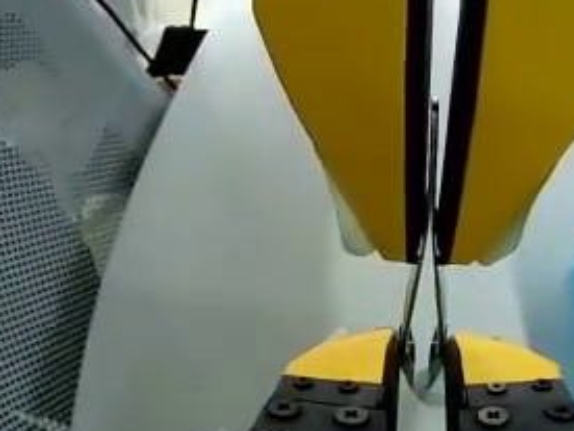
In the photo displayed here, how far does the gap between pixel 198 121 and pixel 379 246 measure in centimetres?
23.4

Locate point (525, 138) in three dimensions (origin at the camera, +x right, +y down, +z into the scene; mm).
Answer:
(31, -10, 51)

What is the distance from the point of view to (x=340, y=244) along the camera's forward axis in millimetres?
202

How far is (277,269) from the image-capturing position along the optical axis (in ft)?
0.66

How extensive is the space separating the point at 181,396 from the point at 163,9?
8.101 ft

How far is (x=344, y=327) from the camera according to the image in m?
0.18

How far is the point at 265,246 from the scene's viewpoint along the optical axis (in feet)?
0.69

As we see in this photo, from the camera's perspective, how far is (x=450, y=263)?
0.07 metres

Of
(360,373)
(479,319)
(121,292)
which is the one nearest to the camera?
(360,373)

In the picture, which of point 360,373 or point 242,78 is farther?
point 242,78

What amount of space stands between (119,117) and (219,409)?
19.5 centimetres

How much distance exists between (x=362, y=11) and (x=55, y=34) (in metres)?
0.26

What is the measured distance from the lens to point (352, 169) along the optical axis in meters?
0.06

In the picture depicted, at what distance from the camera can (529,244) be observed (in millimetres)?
175

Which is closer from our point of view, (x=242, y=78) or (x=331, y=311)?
(x=331, y=311)

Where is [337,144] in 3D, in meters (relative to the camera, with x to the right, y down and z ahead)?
(0.007, -0.010, 0.061)

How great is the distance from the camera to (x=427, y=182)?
0.07 m
